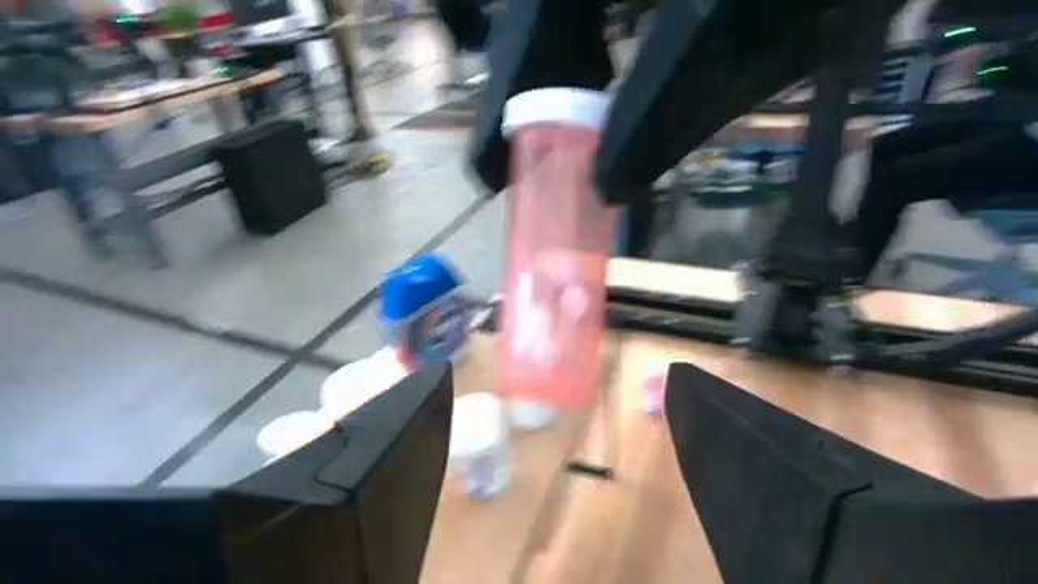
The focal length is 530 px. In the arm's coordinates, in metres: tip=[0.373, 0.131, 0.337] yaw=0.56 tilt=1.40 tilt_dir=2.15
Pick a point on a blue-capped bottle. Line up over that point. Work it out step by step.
Blue-capped bottle: at (420, 305)
Spot straight below the gripper: below the image
Offset right in the image ≈ -0.102 m
Offset up in the image ≈ 0.254 m
Image right, in the arm's axes = (cos(yaw), sin(yaw)) = (cos(0.56), sin(0.56)) = (0.847, 0.531)
Image up, in the arm's axes = (-sin(yaw), cos(yaw)) = (-0.531, 0.847)
Move = offset right × image right + offset up × image up = -0.102 × (0.847, 0.531) + 0.254 × (-0.531, 0.847) = (-0.221, 0.161) m
Target = tip + move = (0.373, 0.131) + (-0.221, 0.161) = (0.152, 0.292) m
Distance to move = √((-0.221)² + 0.161²) = 0.273 m
Lined up before the move (within 0.02 m)? 0.273 ≥ 0.02, so no
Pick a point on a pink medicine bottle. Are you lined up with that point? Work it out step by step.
Pink medicine bottle: at (552, 309)
Spot straight below the gripper: below the image
Offset right in the image ≈ -0.003 m
Offset up in the image ≈ 0.029 m
Image right, in the arm's axes = (cos(yaw), sin(yaw)) = (cos(0.56), sin(0.56)) = (0.847, 0.531)
Image up, in the arm's axes = (-sin(yaw), cos(yaw)) = (-0.531, 0.847)
Move = offset right × image right + offset up × image up = -0.003 × (0.847, 0.531) + 0.029 × (-0.531, 0.847) = (-0.018, 0.023) m
Target = tip + move = (0.373, 0.131) + (-0.018, 0.023) = (0.355, 0.154) m
Distance to move = √((-0.018)² + 0.023²) = 0.029 m
Lined up (within 0.02 m)? 0.029 ≥ 0.02, so no
